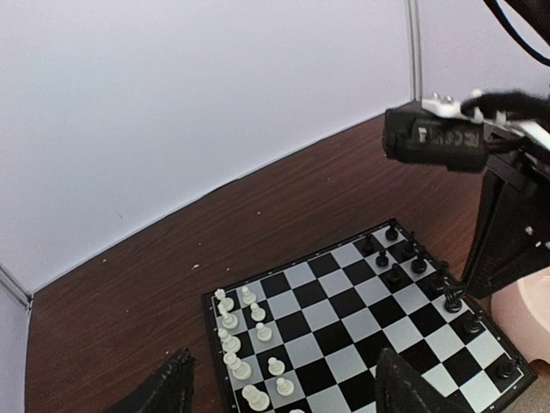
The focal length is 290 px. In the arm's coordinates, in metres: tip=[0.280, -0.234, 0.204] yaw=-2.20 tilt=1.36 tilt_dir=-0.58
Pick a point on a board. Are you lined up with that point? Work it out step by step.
Board: pixel (335, 309)
Where the gripper would land if it went straight down: below the image
Gap right in the image ≈ 0.021 m
Gap up in the image ≈ 0.136 m
Image right, in the arm's axes = (cos(yaw), sin(yaw)) = (cos(-2.20), sin(-2.20)) = (-0.589, -0.808)
Image up, in the arm's axes = (-sin(yaw), cos(yaw)) = (0.808, -0.589)
Move = gap right × image right + gap up × image up = 0.021 × (-0.589, -0.808) + 0.136 × (0.808, -0.589) = (0.098, -0.097) m
New position = tip + move = (0.280, -0.234) + (0.098, -0.097) = (0.378, -0.331) m
Distance to move = √(0.098² + (-0.097)²) = 0.138 m
Lined up (within 0.02 m)? 0.138 ≥ 0.02, so no
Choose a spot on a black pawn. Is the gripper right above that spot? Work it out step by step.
Black pawn: pixel (382, 261)
Where the gripper would land if it went straight down: below the image
Gap right in the image ≈ 0.084 m
Gap up in the image ≈ 0.187 m
Image right, in the arm's axes = (cos(yaw), sin(yaw)) = (cos(-2.20), sin(-2.20)) = (-0.589, -0.808)
Image up, in the arm's axes = (-sin(yaw), cos(yaw)) = (0.808, -0.589)
Move = gap right × image right + gap up × image up = 0.084 × (-0.589, -0.808) + 0.187 × (0.808, -0.589) = (0.102, -0.178) m
New position = tip + move = (0.280, -0.234) + (0.102, -0.178) = (0.382, -0.412) m
Distance to move = √(0.102² + (-0.178)²) = 0.205 m
Lined up (within 0.02 m)? 0.205 ≥ 0.02, so no
